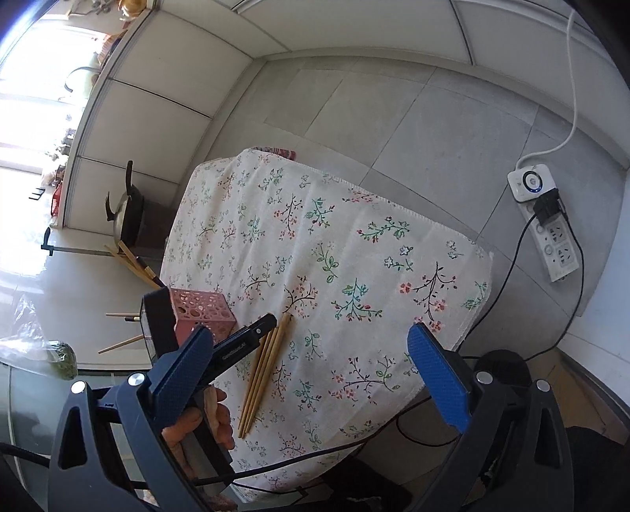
- Which has the larger depth value, the surface at <304, 424> or the surface at <469, 186>?
- The surface at <469, 186>
- I want to know how far the surface at <376, 190> is from the surface at <265, 136>. Measure in cm.
- 56.4 centimetres
- In terms of distance to the camera, which is greater: the surface at <279, 177> or the surface at <348, 311>?
- The surface at <279, 177>
- How far back from the lens is the surface at <389, 323> in cm?
- 21.4 centimetres
- Give me the depth of the surface at <265, 136>. Measure in cm.
- 85.7 centimetres
- Need depth of the surface at <376, 190> from the camera. Measure in cm.
- 53.7 centimetres
